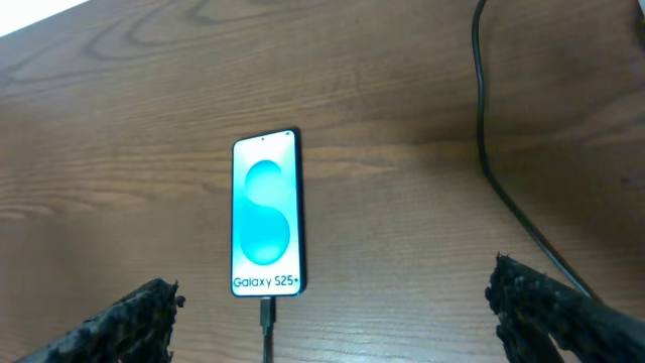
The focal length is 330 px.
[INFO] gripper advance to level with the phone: 196 millimetres.
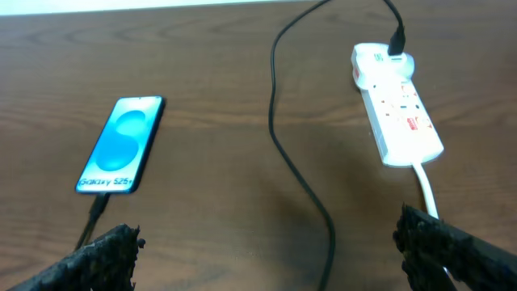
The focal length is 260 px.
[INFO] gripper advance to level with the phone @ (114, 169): 207 millimetres.
